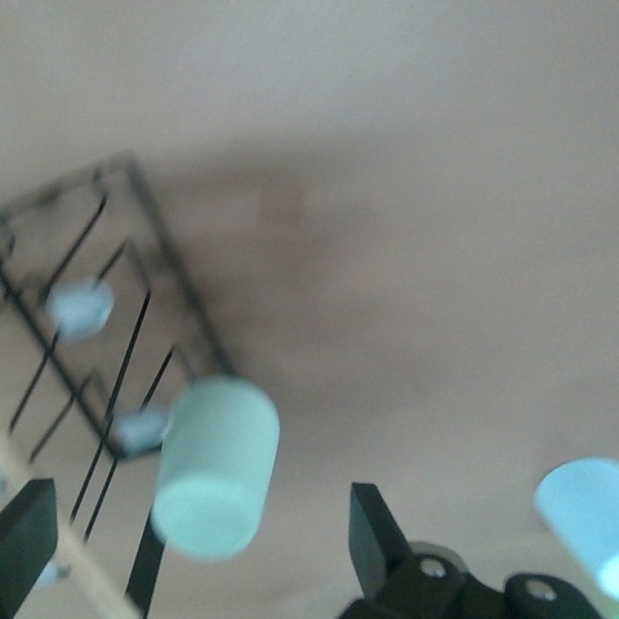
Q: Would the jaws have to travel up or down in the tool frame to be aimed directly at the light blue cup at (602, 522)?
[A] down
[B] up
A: A
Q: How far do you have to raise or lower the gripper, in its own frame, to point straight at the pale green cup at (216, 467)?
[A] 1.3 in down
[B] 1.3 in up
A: A
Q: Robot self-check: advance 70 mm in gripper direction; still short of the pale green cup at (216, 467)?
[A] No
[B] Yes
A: B
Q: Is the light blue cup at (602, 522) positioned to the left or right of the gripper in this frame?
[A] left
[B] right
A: B
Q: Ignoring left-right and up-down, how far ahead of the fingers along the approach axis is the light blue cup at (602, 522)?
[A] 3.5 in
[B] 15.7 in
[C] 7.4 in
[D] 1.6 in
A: C
